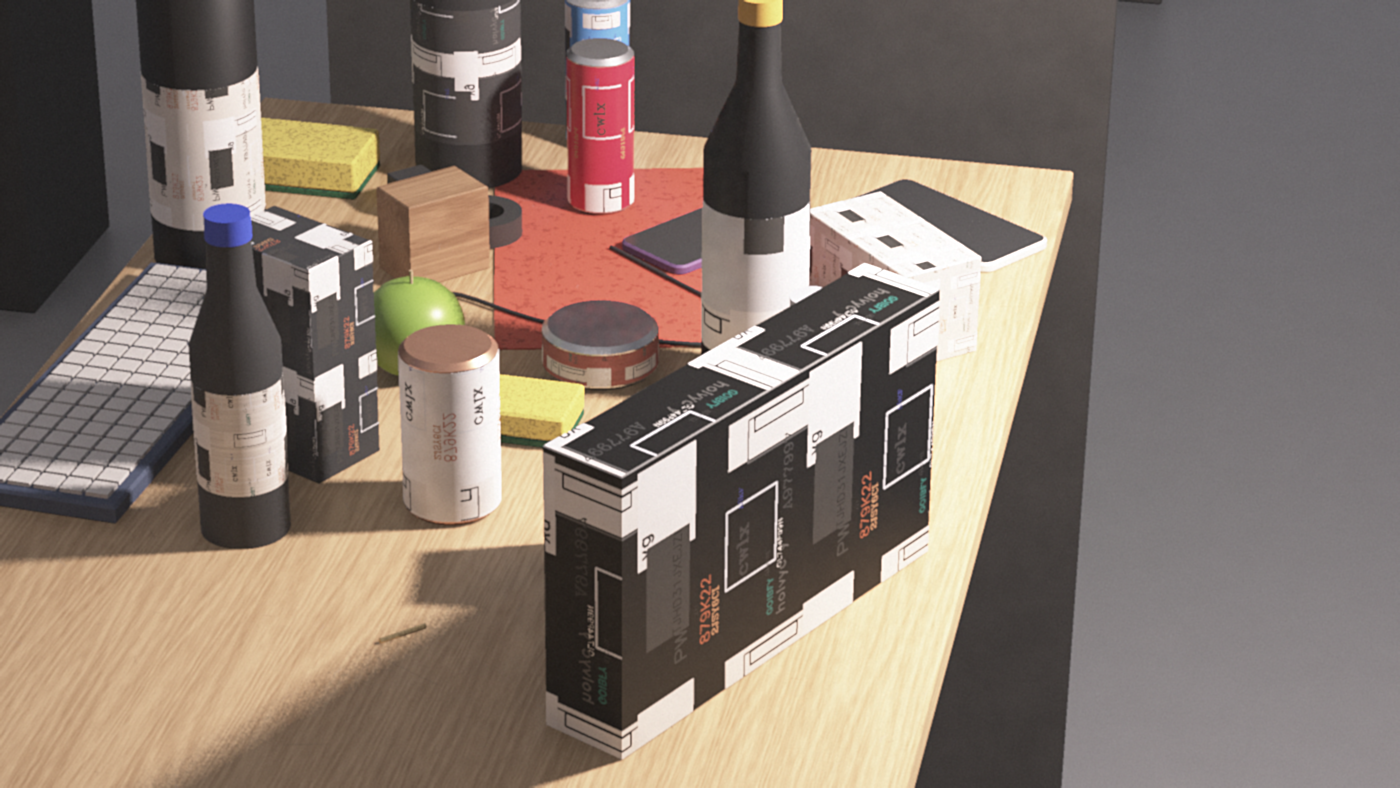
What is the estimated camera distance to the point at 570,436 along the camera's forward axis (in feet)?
6.528

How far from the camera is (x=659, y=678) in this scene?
2043 millimetres

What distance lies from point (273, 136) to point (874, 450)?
2.625 ft

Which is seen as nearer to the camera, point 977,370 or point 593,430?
point 593,430

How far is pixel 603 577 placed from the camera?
1.989 metres

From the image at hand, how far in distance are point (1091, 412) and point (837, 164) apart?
1354 millimetres

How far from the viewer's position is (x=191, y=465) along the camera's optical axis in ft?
7.722

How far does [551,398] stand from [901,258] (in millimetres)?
284

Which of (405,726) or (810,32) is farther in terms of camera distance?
(810,32)

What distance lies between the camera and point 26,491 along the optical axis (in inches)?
90.19

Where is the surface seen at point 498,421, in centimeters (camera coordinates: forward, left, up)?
(227.4, 13.4, -1.8)

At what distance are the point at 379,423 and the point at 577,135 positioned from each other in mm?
382

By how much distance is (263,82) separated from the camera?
498.9 centimetres

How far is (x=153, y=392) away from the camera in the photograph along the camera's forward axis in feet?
7.914

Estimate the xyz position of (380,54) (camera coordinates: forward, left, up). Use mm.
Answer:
(3129, 293, 312)

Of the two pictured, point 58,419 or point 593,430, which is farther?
point 58,419

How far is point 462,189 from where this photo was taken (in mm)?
2597
